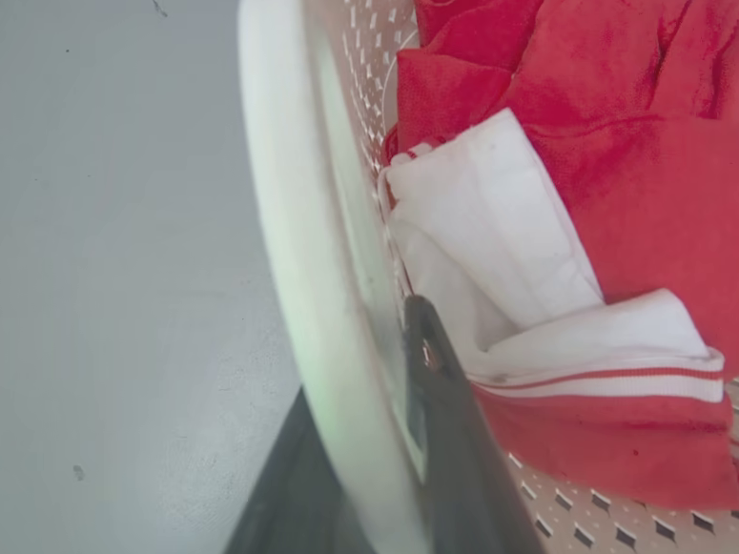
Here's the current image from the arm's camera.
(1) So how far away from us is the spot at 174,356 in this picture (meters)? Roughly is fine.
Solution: 0.31 meters
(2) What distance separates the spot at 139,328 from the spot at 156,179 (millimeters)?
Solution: 96 millimeters
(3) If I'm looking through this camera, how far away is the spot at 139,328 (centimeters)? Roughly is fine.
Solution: 31 centimeters
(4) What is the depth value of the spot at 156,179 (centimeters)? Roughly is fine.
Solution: 31 centimeters
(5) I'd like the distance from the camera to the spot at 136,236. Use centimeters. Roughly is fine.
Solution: 31 centimeters
